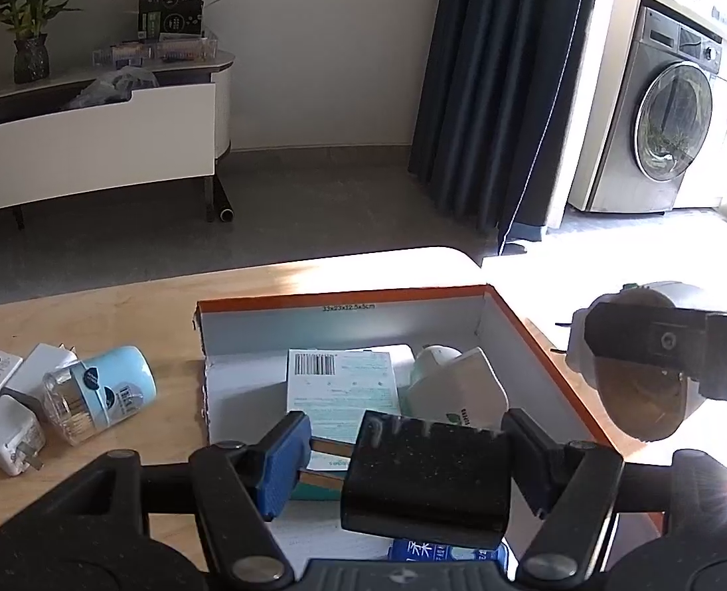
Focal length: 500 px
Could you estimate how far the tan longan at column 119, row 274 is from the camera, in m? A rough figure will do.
This photo doesn't show any tan longan.
What's the distance to the black block from the camera position, in m? A rough figure will do.
Roughly 0.11 m.
Point to any table, then give the depth in m.
column 78, row 313, 0.38 m
Verify: point column 91, row 405 has smaller depth from the camera than point column 682, row 19. (yes/no)
Yes.
i need the depth for point column 425, row 202
Measure in m. A rough figure will do.
Roughly 1.56 m.
